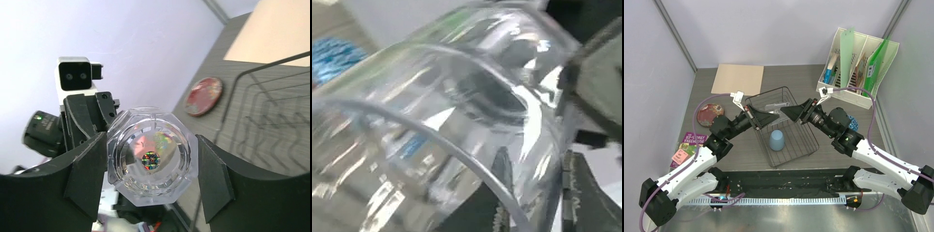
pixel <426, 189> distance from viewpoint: 17.9 centimeters
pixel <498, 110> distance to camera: 13.0 centimeters
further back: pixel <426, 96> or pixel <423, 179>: Pixel <423, 179>
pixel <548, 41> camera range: 16.1 centimeters
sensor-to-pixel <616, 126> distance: 17.2 centimeters
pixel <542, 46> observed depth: 15.9 centimeters
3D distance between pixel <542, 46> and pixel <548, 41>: 0.5 centimeters
